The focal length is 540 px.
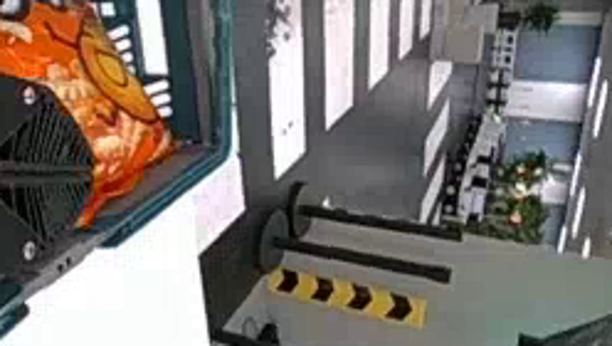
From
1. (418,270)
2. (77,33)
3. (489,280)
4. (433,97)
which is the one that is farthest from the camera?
(433,97)

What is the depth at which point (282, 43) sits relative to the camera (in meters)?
2.568

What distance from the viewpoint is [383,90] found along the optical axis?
4538mm

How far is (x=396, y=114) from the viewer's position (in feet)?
16.928

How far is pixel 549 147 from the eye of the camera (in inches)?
573.63

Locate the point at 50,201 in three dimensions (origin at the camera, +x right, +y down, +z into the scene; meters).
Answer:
(-0.109, 0.012, 0.221)

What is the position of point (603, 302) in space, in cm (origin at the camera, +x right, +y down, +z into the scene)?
(136.8, 60.1, 258.1)

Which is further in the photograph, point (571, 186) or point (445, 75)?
point (571, 186)

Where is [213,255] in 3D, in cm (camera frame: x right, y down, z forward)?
(-39.5, 35.0, 224.7)

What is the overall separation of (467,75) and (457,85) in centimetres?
118.5

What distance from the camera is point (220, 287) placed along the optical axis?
2354mm

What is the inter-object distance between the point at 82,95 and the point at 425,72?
631.9 centimetres

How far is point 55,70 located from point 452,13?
698.8cm

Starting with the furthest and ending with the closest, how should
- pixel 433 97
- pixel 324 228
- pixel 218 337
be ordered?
pixel 433 97, pixel 324 228, pixel 218 337

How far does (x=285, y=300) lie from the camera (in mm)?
2840

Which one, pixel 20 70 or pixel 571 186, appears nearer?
pixel 20 70

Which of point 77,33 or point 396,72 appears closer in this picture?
point 77,33

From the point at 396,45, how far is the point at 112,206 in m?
4.677

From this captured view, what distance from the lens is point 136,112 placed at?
0.960 ft

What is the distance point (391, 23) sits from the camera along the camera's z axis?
4438 mm

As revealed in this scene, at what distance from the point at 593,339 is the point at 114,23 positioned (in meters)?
1.842

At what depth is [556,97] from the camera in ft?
46.767

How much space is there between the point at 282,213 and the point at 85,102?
2.508 m
